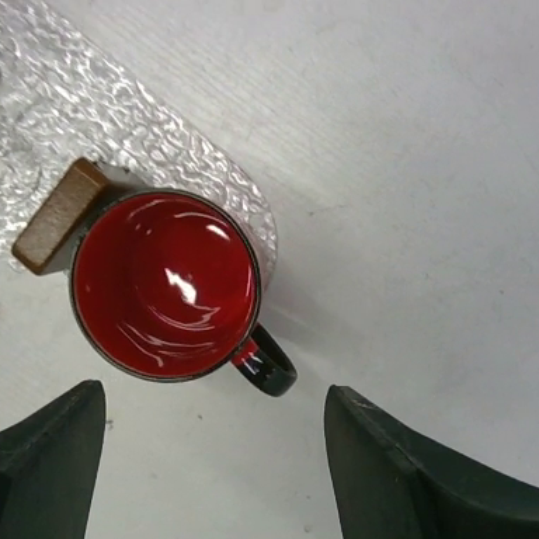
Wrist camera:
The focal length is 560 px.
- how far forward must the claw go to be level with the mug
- 0.155 metres
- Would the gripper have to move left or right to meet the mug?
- left
